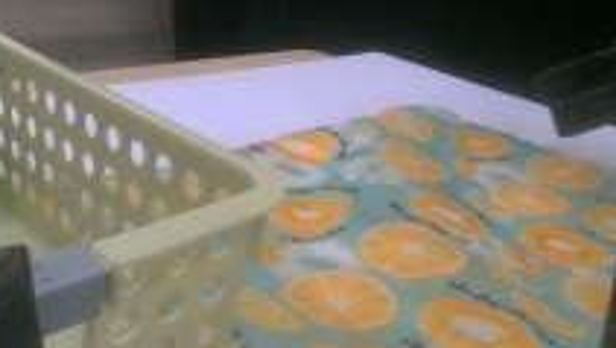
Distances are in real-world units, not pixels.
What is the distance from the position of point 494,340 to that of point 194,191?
0.490 feet

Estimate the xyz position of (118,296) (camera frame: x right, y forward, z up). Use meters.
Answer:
(-0.042, 0.134, -0.027)

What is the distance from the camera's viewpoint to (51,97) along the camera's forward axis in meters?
0.26

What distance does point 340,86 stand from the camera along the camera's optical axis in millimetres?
599

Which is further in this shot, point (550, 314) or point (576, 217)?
point (576, 217)

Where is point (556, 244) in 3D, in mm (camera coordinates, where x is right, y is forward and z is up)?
(138, 363, -40)

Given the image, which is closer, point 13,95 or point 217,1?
point 13,95

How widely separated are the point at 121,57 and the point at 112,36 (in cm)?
6.9

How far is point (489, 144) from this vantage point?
19.44 inches

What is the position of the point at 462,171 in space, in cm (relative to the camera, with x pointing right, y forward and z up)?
(10.3, 43.9, 0.1)

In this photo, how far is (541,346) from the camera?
0.900ft

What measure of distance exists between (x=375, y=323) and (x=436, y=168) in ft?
0.60

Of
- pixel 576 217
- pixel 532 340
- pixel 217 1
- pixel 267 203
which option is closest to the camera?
pixel 267 203

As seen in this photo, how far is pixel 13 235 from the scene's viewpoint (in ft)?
0.91

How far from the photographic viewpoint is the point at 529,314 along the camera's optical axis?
0.29m

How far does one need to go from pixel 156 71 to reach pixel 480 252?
407mm

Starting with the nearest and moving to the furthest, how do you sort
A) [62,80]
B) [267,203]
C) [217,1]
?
[267,203] < [62,80] < [217,1]

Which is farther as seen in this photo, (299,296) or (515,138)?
(515,138)

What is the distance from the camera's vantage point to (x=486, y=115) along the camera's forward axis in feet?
1.92

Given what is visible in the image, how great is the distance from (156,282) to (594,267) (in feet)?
0.89

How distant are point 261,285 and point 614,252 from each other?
210mm

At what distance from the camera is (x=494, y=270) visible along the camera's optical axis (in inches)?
12.84

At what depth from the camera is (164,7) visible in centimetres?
186.7
